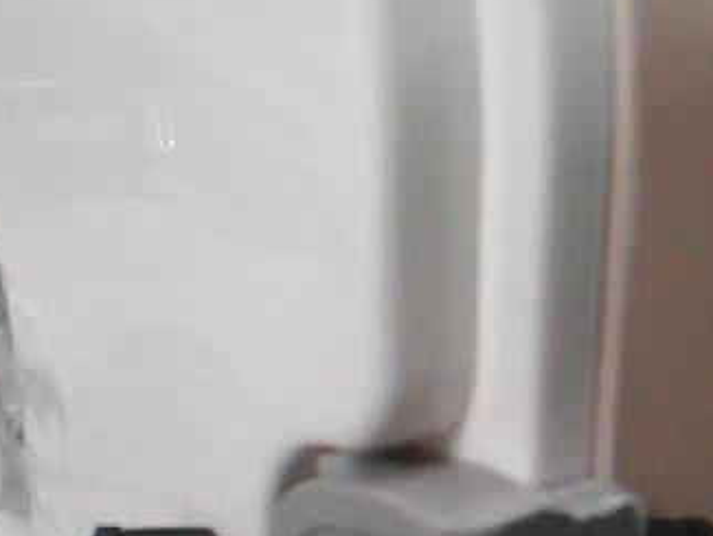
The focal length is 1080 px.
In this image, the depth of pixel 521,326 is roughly 9 cm.
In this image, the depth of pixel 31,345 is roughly 15 cm.
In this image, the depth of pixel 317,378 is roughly 10 cm.
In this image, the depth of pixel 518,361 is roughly 9 cm.
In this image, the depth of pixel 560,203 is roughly 9 cm.
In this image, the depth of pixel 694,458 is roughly 11 cm.
